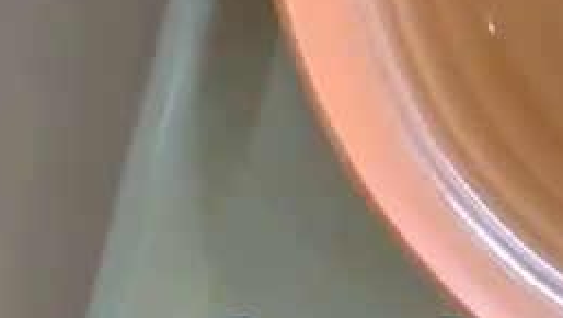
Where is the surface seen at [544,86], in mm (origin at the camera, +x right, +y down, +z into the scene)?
(60, -16, 162)

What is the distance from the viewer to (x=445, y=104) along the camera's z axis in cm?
15.9

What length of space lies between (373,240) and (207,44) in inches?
2.46

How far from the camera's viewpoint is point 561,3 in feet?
0.512

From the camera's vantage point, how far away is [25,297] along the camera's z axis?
187mm

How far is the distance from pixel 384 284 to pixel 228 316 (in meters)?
0.041

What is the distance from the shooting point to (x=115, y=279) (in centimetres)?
18.2

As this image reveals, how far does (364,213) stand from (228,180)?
3.5 cm

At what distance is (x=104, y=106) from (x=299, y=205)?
5.5 cm

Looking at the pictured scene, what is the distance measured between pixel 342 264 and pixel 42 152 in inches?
3.24

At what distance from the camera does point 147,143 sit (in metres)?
0.179

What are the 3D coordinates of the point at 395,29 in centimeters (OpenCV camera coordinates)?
(2.5, -2.8, 16.1)

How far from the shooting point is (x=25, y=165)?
186 millimetres

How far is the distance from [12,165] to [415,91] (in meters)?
0.105

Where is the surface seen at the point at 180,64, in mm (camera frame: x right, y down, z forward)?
(-25, -23, 177)

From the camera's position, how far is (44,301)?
7.32 inches

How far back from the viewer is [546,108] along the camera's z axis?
16.2 cm

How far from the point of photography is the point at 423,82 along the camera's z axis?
159 millimetres
